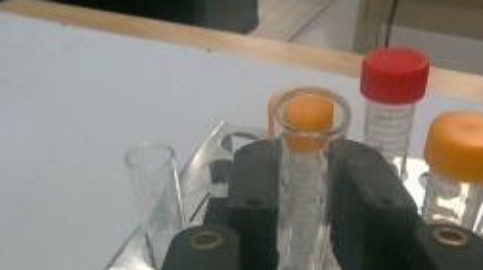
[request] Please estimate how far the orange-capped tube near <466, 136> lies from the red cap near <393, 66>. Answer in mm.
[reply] 34 mm
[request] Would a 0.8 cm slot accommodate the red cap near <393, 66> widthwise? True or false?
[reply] false
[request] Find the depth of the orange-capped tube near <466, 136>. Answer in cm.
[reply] 10.8 cm
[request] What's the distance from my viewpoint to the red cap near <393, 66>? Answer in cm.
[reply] 12.8 cm
